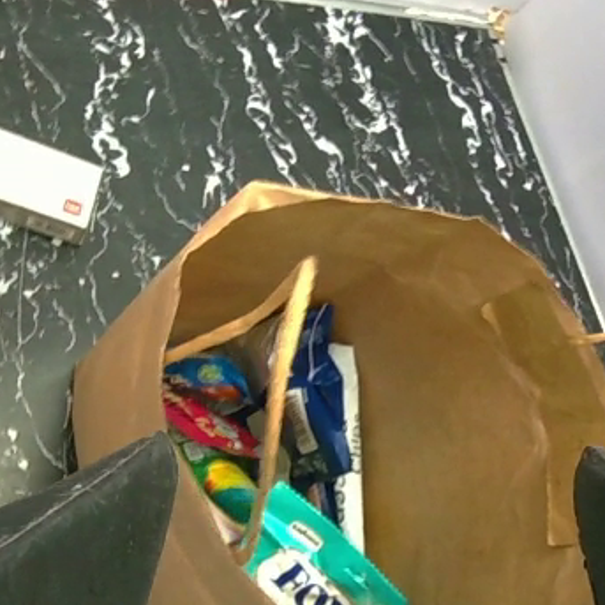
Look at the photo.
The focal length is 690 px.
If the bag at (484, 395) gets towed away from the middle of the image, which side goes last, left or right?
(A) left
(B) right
(A)
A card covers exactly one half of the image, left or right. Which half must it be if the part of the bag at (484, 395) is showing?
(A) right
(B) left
(B)
